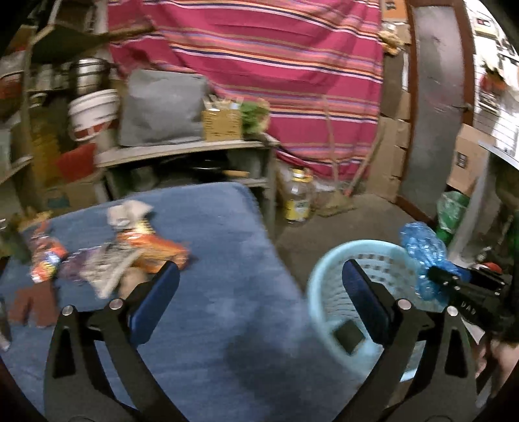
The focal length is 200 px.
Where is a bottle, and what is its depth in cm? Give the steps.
Position in the image: (300, 195)
Opposite edges: (295, 223), (303, 169)
Span in pixels = sqrt((303 - 295)**2 + (223 - 169)**2) = 55 px
Real span ~ 31.8 cm
Distance = focal length * real span / span in pixels = 200 * 31.8 / 55 = 115.6 cm
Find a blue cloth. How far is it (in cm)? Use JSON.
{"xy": [235, 349], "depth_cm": 17.1}
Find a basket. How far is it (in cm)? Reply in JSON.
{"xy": [386, 263], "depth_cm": 31.3}
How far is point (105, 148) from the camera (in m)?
0.770
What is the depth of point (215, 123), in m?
0.742
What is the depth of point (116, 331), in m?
0.047
